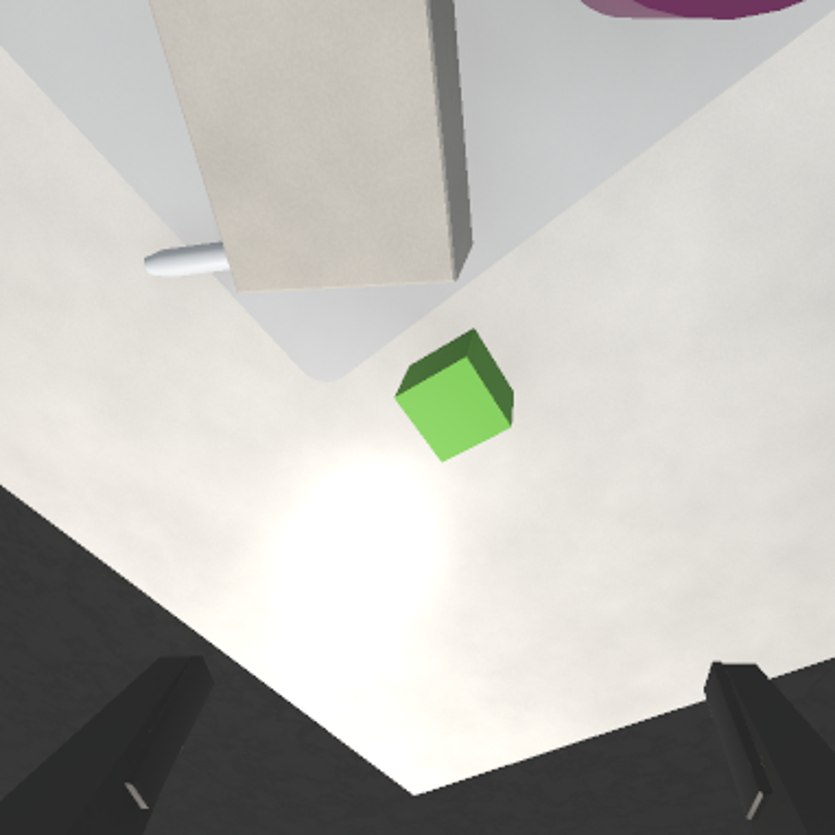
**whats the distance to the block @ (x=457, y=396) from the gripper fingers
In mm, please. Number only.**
108

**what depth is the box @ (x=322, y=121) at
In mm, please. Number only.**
140

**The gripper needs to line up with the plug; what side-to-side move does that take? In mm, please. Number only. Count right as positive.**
-103

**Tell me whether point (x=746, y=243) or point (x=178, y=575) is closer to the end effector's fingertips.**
point (x=746, y=243)

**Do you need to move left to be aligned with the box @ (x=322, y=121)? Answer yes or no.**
Yes

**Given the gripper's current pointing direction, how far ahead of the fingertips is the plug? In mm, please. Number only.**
132

